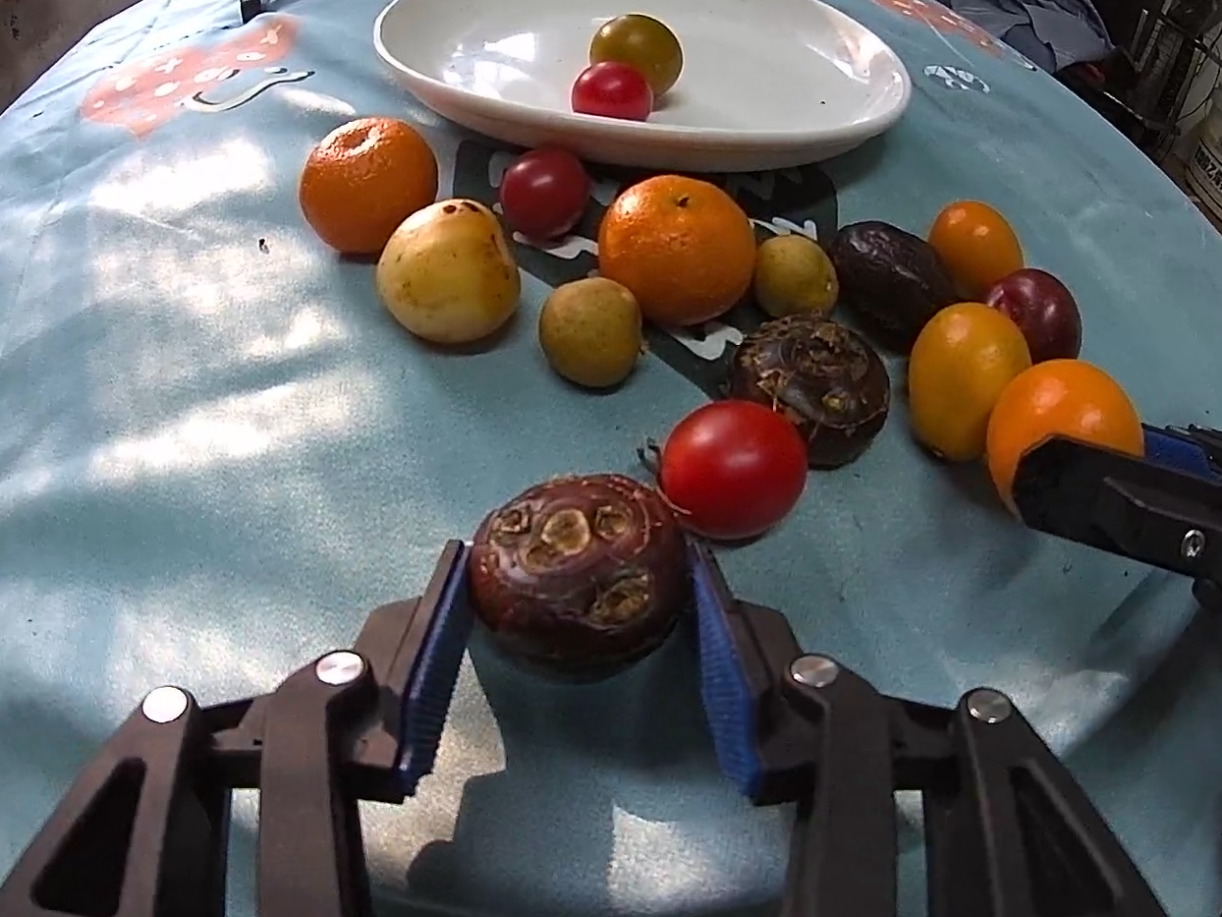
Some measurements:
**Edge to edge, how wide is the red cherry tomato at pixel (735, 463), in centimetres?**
3.0 centimetres.

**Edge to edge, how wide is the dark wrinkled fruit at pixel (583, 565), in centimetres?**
4.1 centimetres.

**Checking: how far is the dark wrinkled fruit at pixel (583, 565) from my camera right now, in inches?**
4.2 inches.

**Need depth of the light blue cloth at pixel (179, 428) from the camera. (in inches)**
5.7 inches.

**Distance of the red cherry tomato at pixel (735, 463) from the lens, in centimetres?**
11.9 centimetres.

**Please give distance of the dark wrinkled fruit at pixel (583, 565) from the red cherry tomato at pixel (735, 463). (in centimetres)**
3.8 centimetres.

